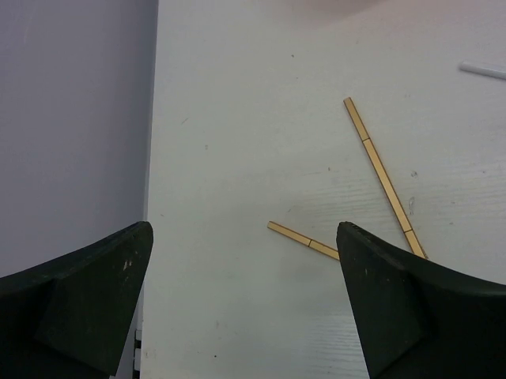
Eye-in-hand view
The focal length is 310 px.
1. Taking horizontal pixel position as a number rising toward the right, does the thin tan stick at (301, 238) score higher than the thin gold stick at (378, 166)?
No.
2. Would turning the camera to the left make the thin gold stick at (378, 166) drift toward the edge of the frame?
Yes.
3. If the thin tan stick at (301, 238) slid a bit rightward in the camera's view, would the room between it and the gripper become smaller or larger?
Larger.
